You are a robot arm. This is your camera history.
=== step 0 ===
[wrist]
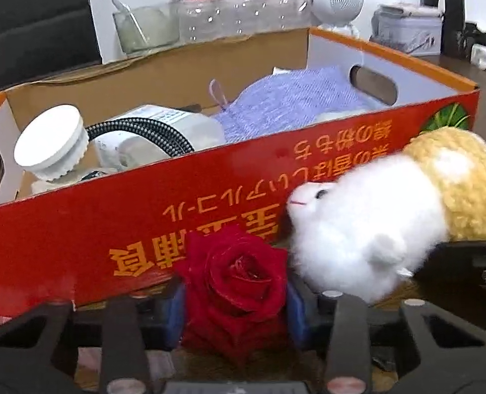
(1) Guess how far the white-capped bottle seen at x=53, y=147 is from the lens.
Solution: I'd say 16.2 centimeters.
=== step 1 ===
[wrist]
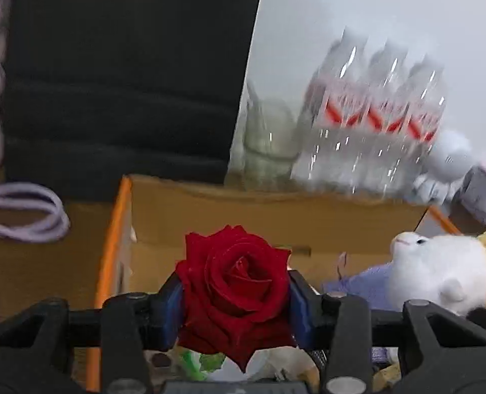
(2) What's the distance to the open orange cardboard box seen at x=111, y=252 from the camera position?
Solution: Looks like 23.4 centimeters.
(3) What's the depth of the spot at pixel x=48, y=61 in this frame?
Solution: 32.2 centimeters, roughly.
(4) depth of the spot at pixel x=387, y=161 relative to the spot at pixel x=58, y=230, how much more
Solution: Close to 17.0 centimeters.
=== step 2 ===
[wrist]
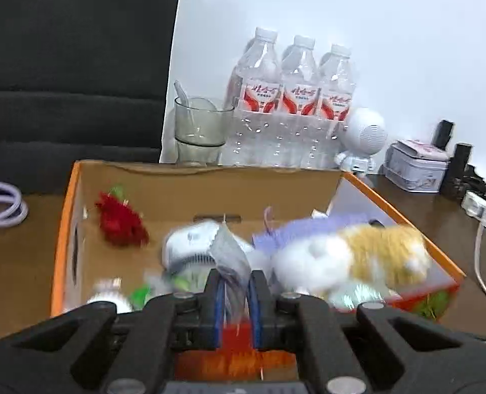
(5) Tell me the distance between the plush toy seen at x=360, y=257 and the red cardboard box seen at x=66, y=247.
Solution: Looks like 23.5 centimeters.
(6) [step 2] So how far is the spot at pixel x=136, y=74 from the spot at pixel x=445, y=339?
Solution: The distance is about 41.1 centimeters.
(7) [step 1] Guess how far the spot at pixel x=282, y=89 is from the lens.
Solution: Somewhere near 48.8 centimeters.
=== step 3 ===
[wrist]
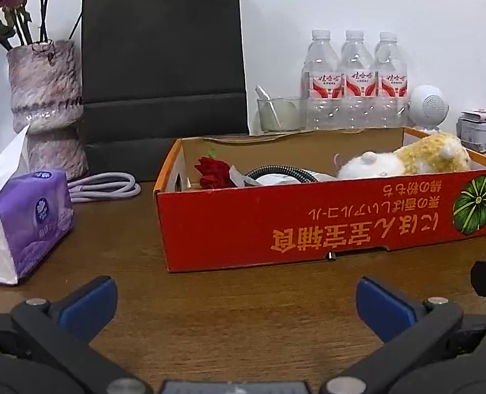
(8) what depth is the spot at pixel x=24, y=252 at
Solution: Roughly 29.2 centimeters from the viewpoint.
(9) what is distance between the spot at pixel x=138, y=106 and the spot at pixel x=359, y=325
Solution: 44.9 centimeters
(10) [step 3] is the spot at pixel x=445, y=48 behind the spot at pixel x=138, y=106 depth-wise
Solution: Yes
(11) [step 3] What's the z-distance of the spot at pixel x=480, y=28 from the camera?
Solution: Around 61.6 centimeters.
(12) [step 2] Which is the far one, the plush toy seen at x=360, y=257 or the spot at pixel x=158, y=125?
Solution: That would be the spot at pixel x=158, y=125.
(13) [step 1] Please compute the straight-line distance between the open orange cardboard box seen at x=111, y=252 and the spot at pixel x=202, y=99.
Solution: Close to 19.3 centimeters.
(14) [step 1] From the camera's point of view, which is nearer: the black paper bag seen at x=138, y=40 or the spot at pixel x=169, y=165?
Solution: The closer one is the black paper bag seen at x=138, y=40.
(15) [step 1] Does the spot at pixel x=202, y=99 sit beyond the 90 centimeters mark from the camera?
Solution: No
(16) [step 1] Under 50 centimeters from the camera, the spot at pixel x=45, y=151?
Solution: Yes
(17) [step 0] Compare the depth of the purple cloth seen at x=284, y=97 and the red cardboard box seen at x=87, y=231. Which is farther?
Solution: The purple cloth is deeper.
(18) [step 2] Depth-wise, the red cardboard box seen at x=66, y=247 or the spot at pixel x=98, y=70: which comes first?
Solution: It looks like the red cardboard box seen at x=66, y=247 is nearer.
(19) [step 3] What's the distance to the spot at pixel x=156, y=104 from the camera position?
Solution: Close to 54.3 centimeters.
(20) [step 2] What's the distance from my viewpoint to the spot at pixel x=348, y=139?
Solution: Maybe 60.2 centimeters.
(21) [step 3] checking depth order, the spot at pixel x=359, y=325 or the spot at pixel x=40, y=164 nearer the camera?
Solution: The spot at pixel x=359, y=325, I think.
